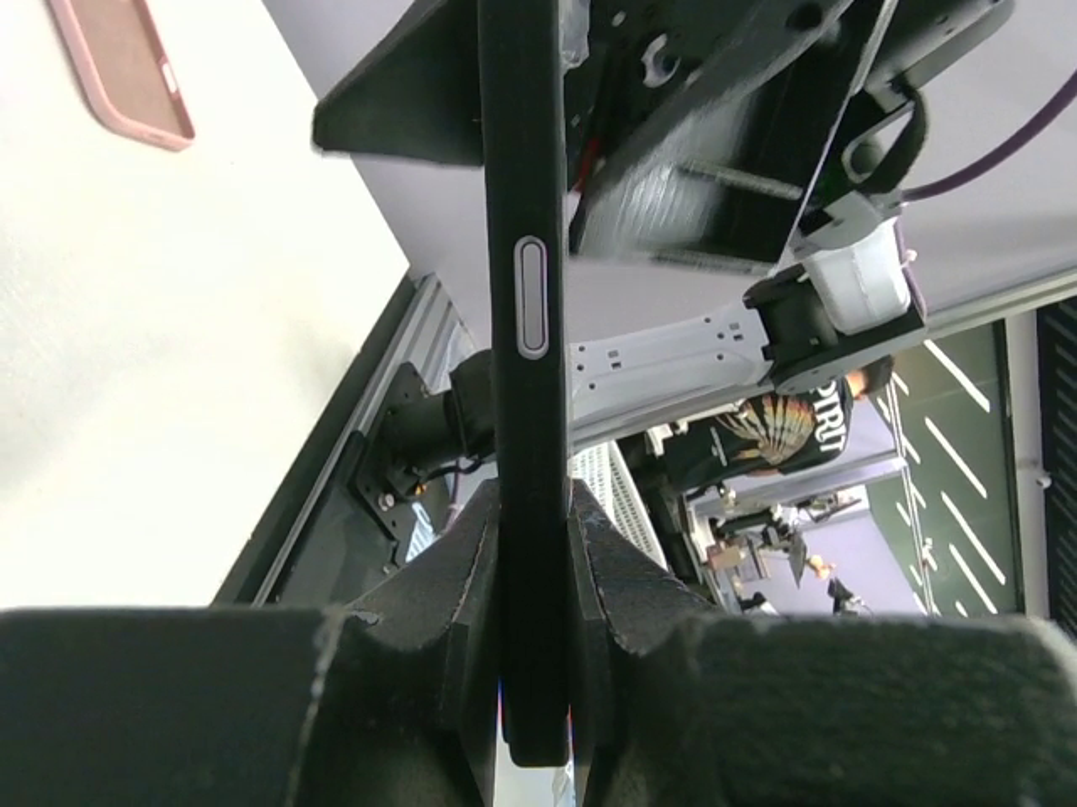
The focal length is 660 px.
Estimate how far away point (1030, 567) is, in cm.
428.7
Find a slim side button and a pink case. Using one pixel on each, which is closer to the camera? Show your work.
Slim side button: at (532, 318), depth ~ 11.1 cm
Pink case: at (110, 34), depth ~ 41.4 cm
Compare the depths: 11.1 < 41.4
Closer: slim side button
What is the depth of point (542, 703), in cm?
12.1
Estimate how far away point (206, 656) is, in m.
0.033
